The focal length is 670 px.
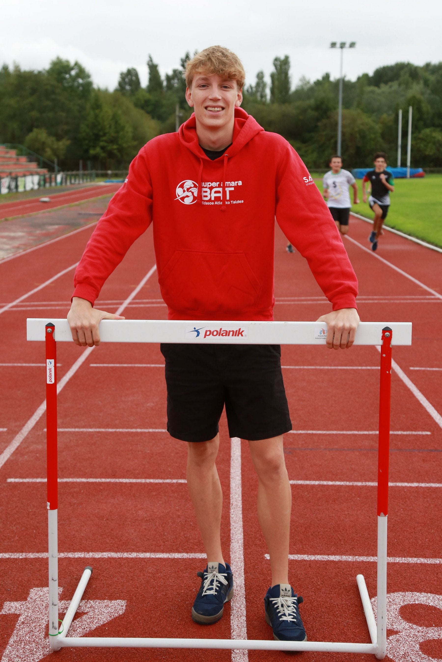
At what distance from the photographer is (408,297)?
10.1m

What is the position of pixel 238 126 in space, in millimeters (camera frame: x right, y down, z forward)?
(65, -773, 2531)

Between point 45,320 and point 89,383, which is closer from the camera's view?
point 45,320

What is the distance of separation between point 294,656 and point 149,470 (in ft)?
6.20

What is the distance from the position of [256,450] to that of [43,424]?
116 inches

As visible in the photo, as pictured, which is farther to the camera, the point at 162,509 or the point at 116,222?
the point at 162,509

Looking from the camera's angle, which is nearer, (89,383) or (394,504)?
(394,504)

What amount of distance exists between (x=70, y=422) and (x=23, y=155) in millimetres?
63563

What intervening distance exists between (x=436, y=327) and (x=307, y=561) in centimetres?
560

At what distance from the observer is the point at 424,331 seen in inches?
316

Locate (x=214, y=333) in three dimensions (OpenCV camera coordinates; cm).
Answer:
(-2, 1, 230)

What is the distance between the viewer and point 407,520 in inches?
141

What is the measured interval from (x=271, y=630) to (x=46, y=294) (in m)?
8.89

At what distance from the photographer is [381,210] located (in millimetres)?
14523

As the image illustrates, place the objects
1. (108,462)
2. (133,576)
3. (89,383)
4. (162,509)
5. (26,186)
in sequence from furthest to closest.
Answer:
1. (26,186)
2. (89,383)
3. (108,462)
4. (162,509)
5. (133,576)

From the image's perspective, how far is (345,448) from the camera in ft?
15.2

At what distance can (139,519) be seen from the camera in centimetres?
360

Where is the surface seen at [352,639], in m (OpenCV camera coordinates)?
(0.52, 1.21, 2.62)

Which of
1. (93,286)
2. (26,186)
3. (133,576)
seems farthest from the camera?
(26,186)

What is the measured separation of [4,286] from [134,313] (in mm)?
3503

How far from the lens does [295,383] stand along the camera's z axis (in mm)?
6148

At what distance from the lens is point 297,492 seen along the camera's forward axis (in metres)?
3.95

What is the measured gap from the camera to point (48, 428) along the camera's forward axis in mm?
2439
